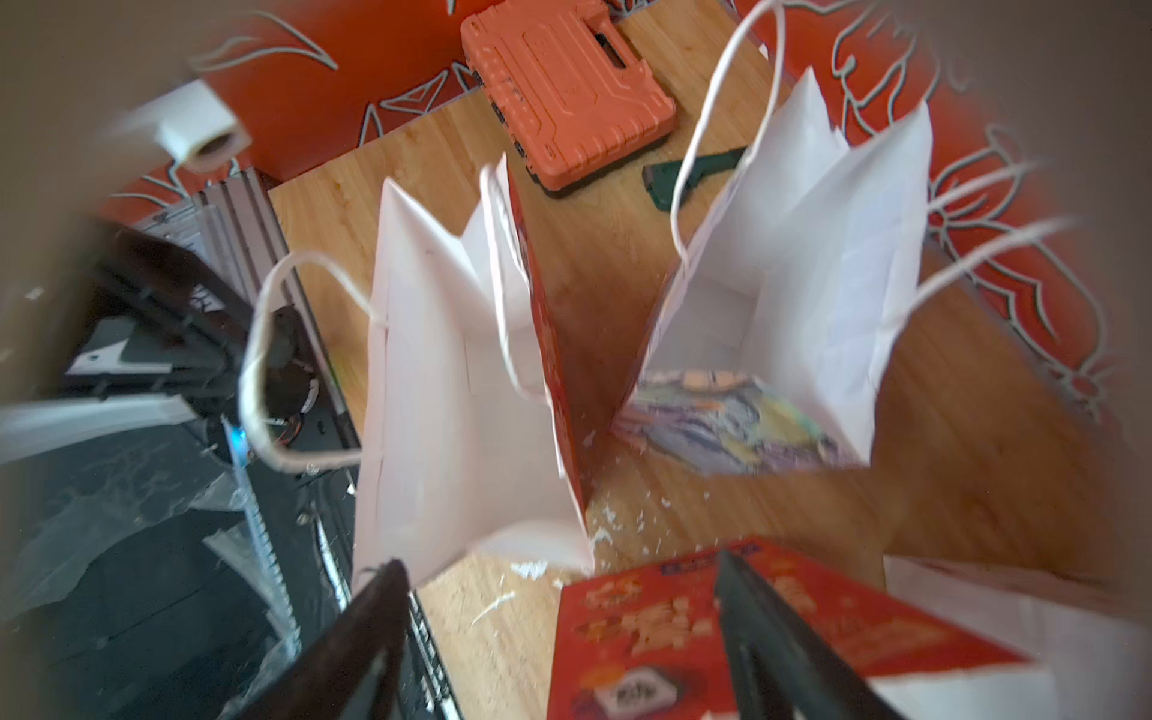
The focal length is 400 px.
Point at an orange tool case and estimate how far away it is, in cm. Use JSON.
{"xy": [582, 106], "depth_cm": 51.0}
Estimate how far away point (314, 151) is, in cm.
59.5
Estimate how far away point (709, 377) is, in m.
0.199
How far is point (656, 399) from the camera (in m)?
0.237
